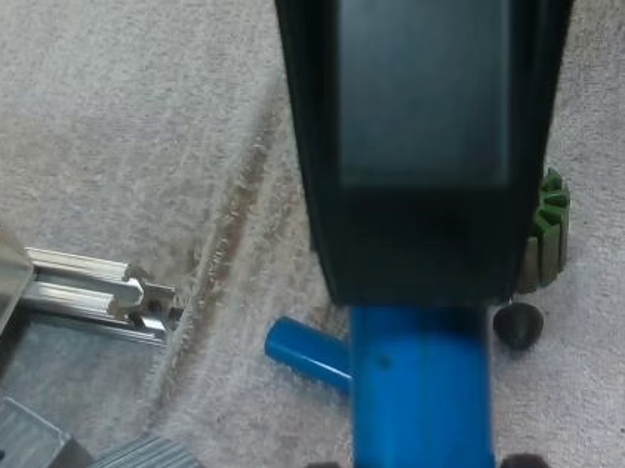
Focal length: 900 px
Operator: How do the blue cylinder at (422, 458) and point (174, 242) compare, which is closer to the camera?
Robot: The blue cylinder at (422, 458)
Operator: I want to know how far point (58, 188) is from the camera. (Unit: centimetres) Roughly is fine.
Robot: 45 centimetres
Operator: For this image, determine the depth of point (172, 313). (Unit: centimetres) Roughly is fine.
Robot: 39 centimetres
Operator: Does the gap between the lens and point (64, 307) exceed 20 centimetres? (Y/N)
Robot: Y
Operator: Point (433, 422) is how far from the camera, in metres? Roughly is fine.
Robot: 0.09 metres
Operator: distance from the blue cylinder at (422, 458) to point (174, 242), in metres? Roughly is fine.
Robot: 0.34 metres
